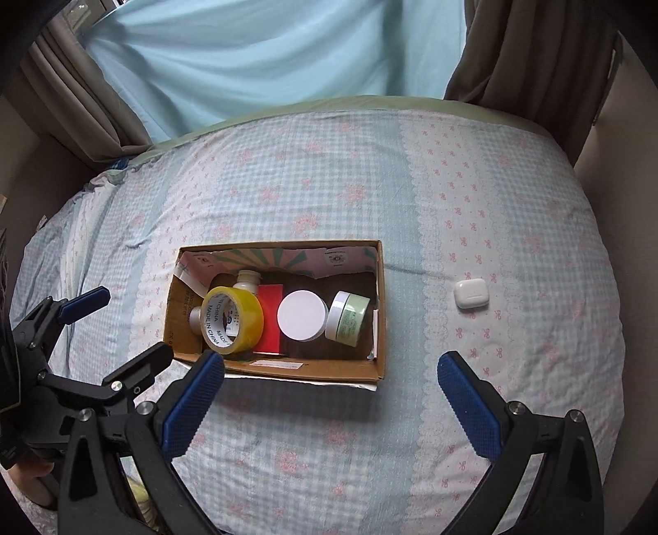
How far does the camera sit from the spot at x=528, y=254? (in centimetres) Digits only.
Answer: 34.8
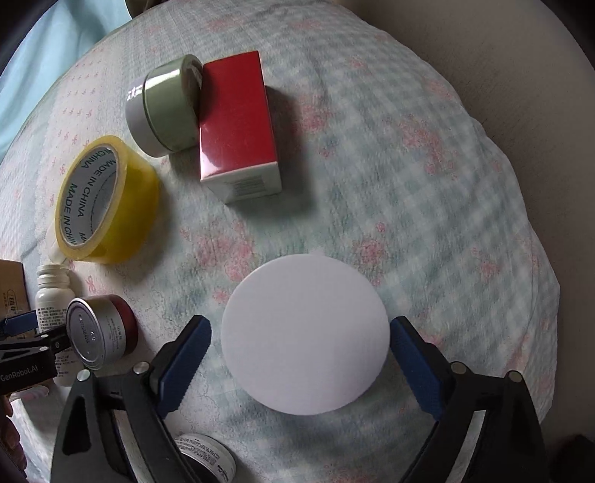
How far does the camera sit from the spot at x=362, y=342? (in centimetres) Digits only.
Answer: 8.2
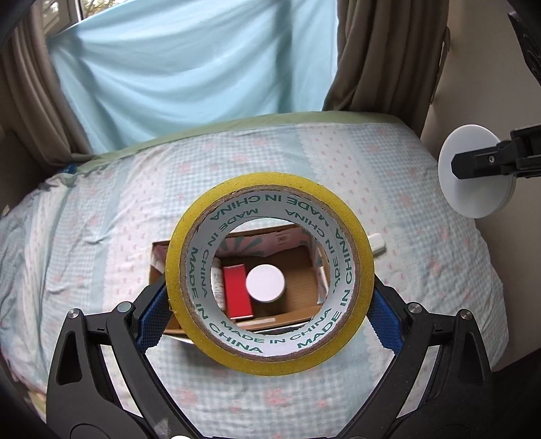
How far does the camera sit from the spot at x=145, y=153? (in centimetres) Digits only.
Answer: 64.0
